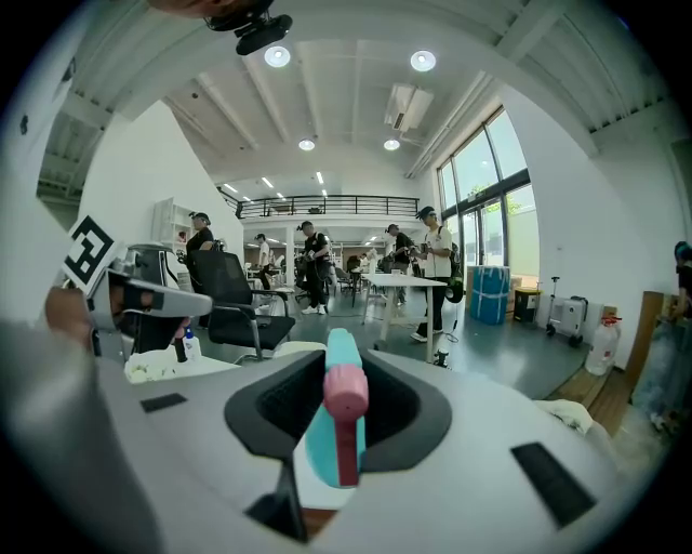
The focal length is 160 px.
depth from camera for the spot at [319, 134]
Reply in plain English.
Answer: The camera is separated from the spot at [319, 134] by 4.86 m.
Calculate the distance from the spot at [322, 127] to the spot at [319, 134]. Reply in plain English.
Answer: distance from the spot at [322, 127] to the spot at [319, 134] is roughly 0.31 m
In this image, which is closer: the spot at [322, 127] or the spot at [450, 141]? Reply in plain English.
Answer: For the spot at [322, 127] versus the spot at [450, 141], closer to the camera is the spot at [450, 141].
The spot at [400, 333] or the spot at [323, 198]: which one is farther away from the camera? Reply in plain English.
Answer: Of the two, the spot at [400, 333] and the spot at [323, 198], the farther is the spot at [323, 198].
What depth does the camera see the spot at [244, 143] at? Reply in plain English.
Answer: The camera sees the spot at [244, 143] at a depth of 4.77 m.
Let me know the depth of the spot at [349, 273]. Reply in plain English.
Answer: In camera coordinates, the spot at [349, 273] has a depth of 4.09 m.
